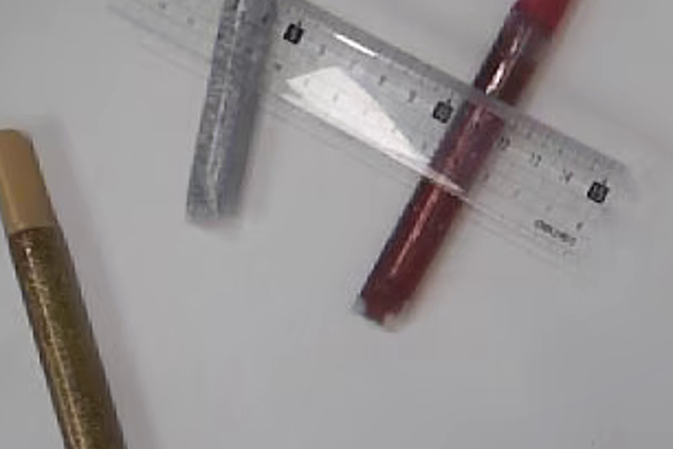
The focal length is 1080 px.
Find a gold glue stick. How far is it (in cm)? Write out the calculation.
Location: (86, 412)
Opposite edges: (35, 342), (88, 327)
Span in pixels = √((88 - 35)² + (342 - 327)²) = 55 px
Actual span ≈ 1.6 cm
Depth = focal length · actual span / span in pixels = 1080 · 1.6 / 55 = 31.4 cm
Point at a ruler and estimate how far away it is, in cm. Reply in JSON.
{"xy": [544, 192], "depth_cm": 30.3}
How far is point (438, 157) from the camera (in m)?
0.31
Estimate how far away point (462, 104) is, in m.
0.31
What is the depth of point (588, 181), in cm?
30.1
